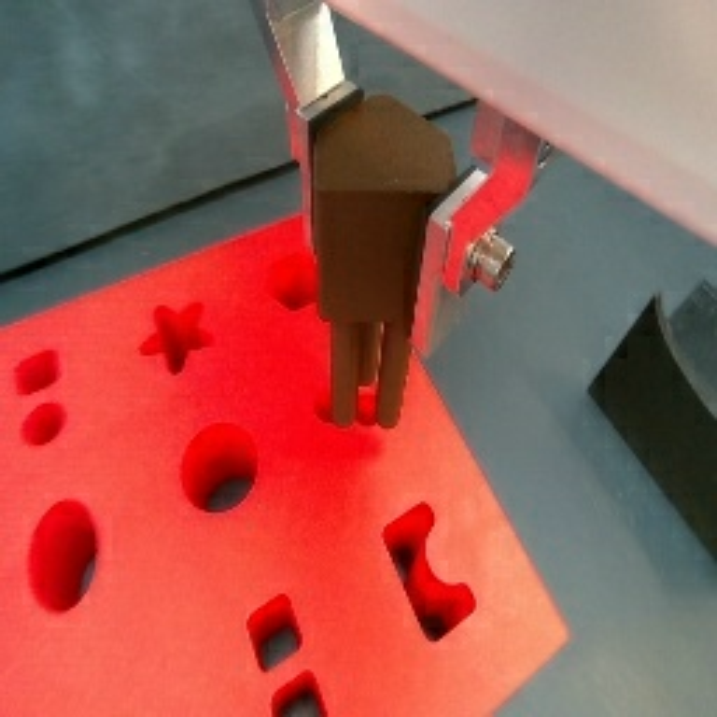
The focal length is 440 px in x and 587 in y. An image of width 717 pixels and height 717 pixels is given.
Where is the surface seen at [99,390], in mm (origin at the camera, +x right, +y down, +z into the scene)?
(-126, 11, 219)

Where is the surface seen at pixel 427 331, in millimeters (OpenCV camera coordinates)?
(23, -7, 133)

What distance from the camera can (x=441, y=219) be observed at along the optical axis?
0.107m

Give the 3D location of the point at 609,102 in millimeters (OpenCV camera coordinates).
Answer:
(36, -27, 61)

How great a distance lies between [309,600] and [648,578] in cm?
20.0

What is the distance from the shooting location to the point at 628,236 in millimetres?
381

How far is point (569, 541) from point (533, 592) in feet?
0.262

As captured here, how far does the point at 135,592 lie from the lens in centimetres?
18.0

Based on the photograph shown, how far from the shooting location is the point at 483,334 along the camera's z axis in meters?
0.319

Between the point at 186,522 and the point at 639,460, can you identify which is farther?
the point at 639,460

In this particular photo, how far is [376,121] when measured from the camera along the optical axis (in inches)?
5.19

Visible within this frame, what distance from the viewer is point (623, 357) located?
273 mm

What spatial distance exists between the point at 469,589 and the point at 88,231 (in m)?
0.311

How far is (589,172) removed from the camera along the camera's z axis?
1.369 ft

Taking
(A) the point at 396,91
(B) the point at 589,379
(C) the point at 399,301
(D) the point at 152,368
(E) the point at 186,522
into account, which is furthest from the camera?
(A) the point at 396,91

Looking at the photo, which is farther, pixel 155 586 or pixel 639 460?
pixel 639 460

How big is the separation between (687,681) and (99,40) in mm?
466

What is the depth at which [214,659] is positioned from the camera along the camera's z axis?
6.75 inches

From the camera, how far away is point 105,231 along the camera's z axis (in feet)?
1.057

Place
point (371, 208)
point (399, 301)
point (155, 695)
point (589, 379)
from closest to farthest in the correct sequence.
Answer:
1. point (371, 208)
2. point (399, 301)
3. point (155, 695)
4. point (589, 379)

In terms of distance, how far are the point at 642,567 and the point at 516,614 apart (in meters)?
0.118

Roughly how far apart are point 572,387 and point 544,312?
0.170 feet

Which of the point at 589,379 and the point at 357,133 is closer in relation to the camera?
the point at 357,133
